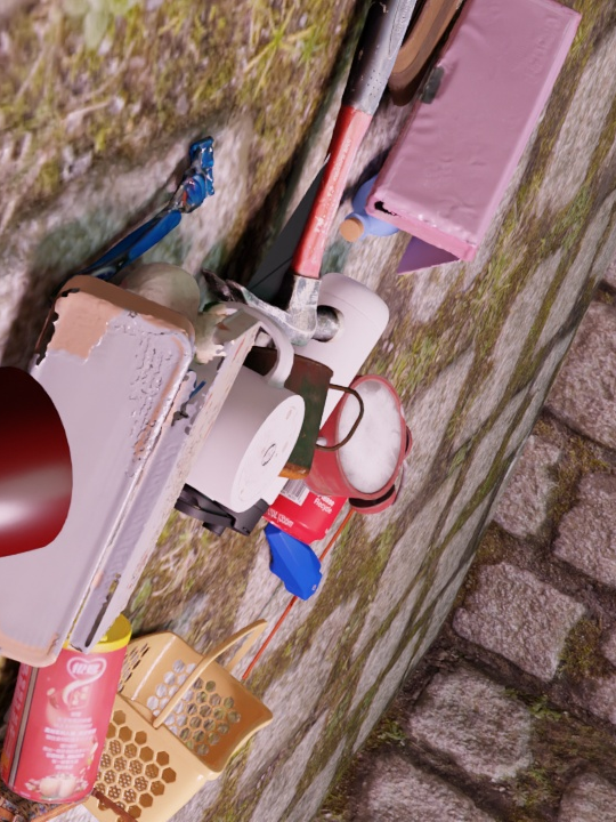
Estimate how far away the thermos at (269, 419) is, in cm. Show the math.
Edge pixels: (253, 292), (216, 532)
True span parallel to the image plane ≈ 19.3 cm
Span in the image = √((253 − 216)² + (532 − 292)²) = 243 px
Focal length ≈ 1050 px
Depth = focal length × true span ÷ span in the image = 1050 × 19.3 ÷ 243 = 83.4 cm
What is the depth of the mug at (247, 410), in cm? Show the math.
Edge pixels: (277, 322), (230, 511)
True span parallel to the image plane ≈ 12.4 cm
Span in the image = √((277 − 230)² + (511 − 322)²) = 195 px
Depth = focal length × true span ÷ span in the image = 1050 × 12.4 ÷ 195 = 66.8 cm
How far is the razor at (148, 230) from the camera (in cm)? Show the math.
Edge pixels: (214, 139), (92, 276)
True span parallel to the image plane ≈ 10.1 cm
Span in the image = √((214 − 92)² + (276 − 139)²) = 183 px
Depth = focal length × true span ÷ span in the image = 1050 × 10.1 ÷ 183 = 58.0 cm
